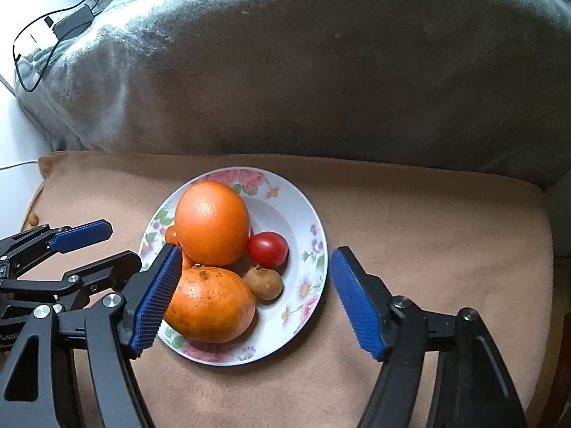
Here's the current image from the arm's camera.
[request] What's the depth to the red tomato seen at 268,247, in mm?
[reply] Maybe 199 millimetres.
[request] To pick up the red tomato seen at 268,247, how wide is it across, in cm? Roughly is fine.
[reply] Looks like 3 centimetres.
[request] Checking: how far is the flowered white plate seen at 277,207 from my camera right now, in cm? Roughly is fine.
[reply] Depth: 23 centimetres.
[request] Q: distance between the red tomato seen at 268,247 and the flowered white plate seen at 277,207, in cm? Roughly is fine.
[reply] About 4 centimetres.
